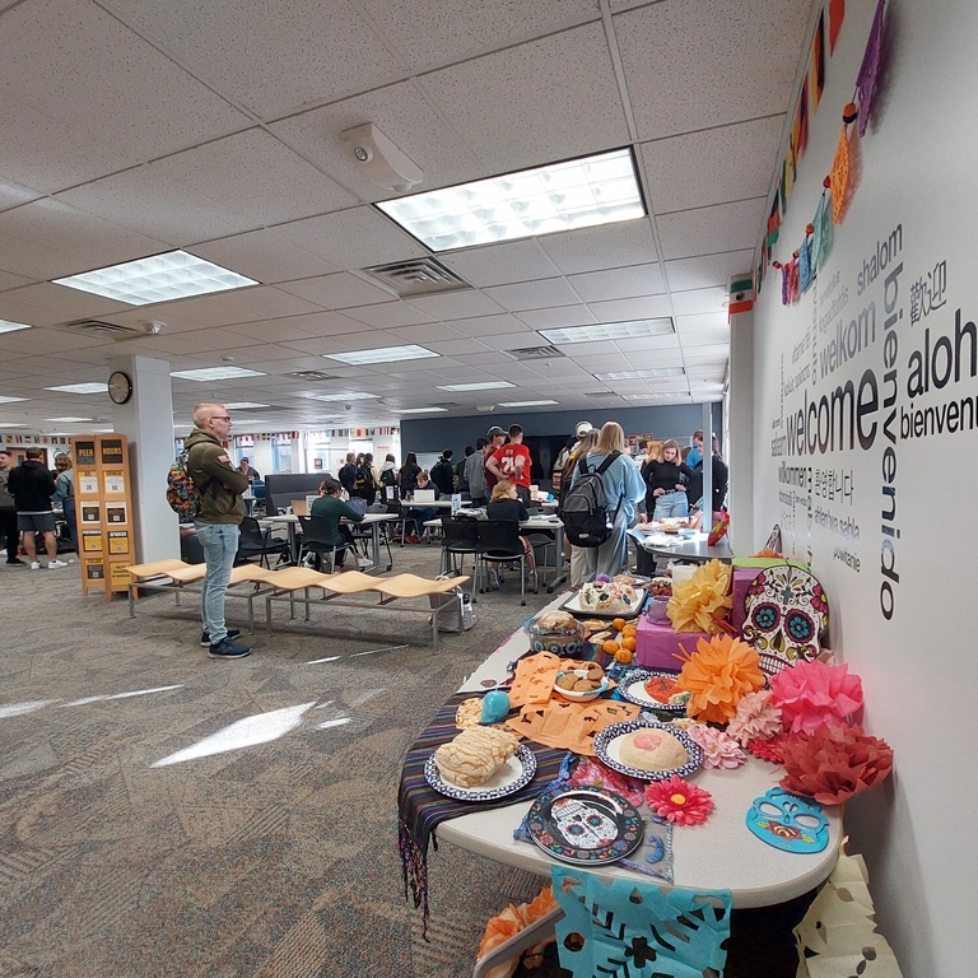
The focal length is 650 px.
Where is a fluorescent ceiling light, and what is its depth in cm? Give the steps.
Pixel: (524, 204)
Edge pixels: (394, 219), (636, 185)
Size in the image = √((636 − 394)² + (219 − 185)²) = 244 px
True size ≈ 108.4 cm
Depth = focal length × true size / size in the image = 650 × 108.4 / 244 = 288.8 cm
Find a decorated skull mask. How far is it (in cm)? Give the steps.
Pixel: (785, 616)
Edge pixels: (776, 674), (788, 563)
Size in the image = √((788 − 776)² + (674 − 563)²) = 112 px
True size ≈ 28.1 cm
Depth = focal length × true size / size in the image = 650 × 28.1 / 112 = 163.1 cm
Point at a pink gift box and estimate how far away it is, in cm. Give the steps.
Pixel: (664, 644)
Edge pixels: (637, 646), (708, 637)
Size in the image = √((708 − 637)² + (646 − 637)²) = 72 px
True size ≈ 19.5 cm
Depth = focal length × true size / size in the image = 650 × 19.5 / 72 = 176.0 cm
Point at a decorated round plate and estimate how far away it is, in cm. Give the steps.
Pixel: (493, 783)
Edge pixels: (429, 786), (535, 771)
Size in the image = √((535 − 429)² + (786 − 771)²) = 107 px
True size ≈ 21.5 cm
Depth = focal length × true size / size in the image = 650 × 21.5 / 107 = 130.6 cm
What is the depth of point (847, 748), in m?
1.257
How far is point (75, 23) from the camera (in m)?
1.774
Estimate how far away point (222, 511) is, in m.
3.662
